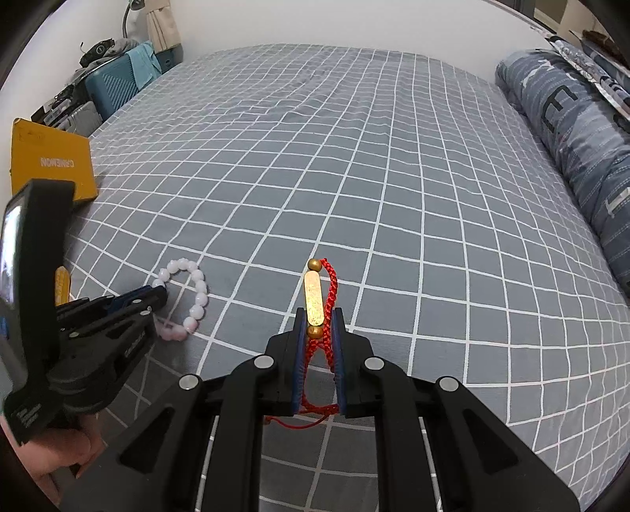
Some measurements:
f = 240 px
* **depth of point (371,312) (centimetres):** 18.1
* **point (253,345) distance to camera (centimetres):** 16.4
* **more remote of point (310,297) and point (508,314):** point (508,314)
